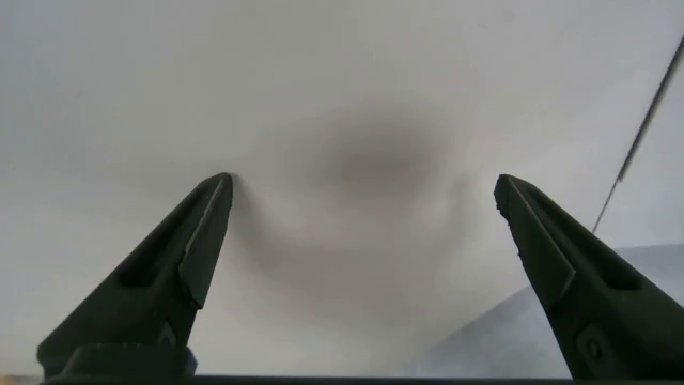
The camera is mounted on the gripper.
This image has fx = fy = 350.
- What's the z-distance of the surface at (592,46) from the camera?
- The camera is 18.4 cm from the surface at (592,46).
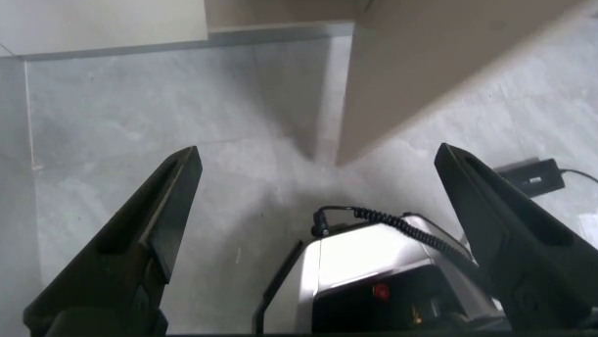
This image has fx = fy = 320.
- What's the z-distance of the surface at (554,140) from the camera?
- The camera is 102.1 cm from the surface at (554,140).
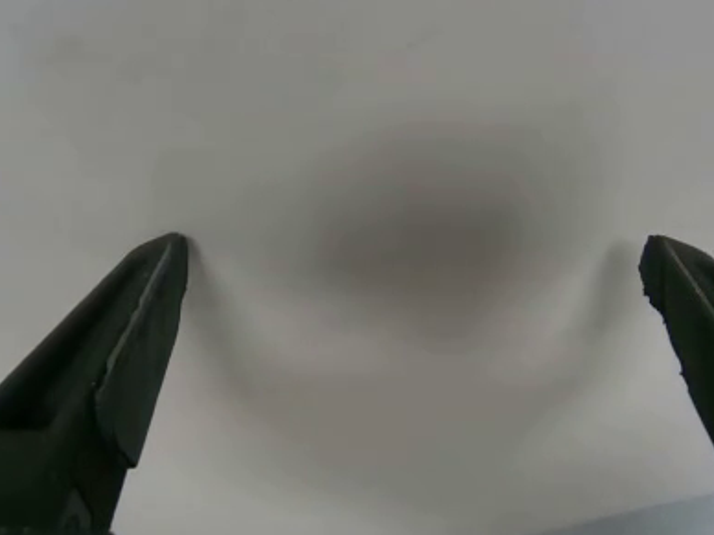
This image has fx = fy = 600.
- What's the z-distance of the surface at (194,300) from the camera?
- The camera is 16.3 cm from the surface at (194,300).
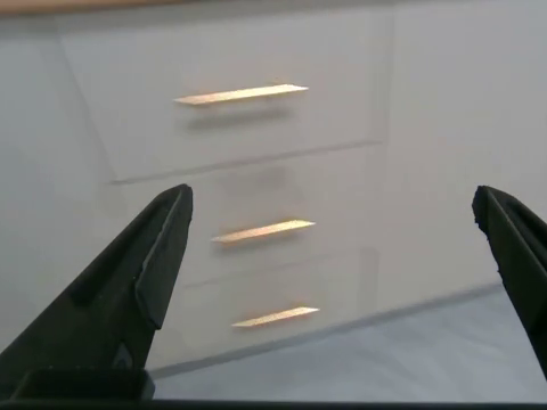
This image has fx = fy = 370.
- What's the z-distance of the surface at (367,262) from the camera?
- The camera is 75.3 cm from the surface at (367,262).
